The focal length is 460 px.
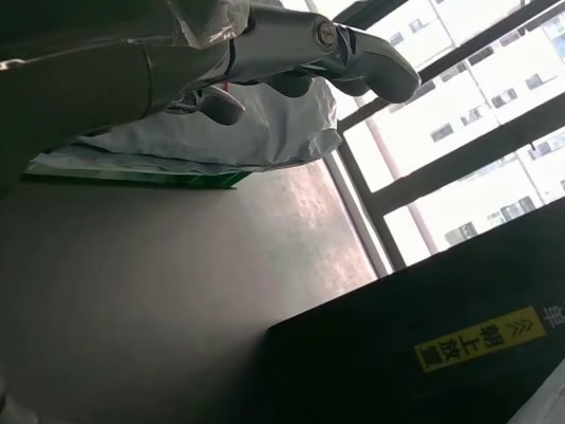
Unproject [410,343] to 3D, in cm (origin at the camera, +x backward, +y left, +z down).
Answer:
(-32.5, -9.1, 9.3)

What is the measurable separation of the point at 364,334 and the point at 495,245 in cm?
11.5

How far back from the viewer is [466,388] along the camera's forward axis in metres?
0.307

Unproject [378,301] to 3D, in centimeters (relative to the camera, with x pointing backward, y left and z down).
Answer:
(-33.7, -7.1, 6.6)

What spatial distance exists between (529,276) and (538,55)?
2853mm

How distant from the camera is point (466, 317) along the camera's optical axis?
30.4 cm

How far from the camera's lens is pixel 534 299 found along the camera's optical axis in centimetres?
28.1

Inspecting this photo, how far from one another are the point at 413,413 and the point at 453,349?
5.8 cm

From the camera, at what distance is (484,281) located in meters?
0.297

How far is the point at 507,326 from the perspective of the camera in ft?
0.954

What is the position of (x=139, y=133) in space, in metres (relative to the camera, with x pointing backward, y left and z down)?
(-0.189, 0.059, -0.032)

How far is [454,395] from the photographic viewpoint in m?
0.311

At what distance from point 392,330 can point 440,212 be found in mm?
2686

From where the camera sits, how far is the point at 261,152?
0.219m

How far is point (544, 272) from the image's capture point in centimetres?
27.7

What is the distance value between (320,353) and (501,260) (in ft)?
0.506

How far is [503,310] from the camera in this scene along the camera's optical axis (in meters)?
0.292
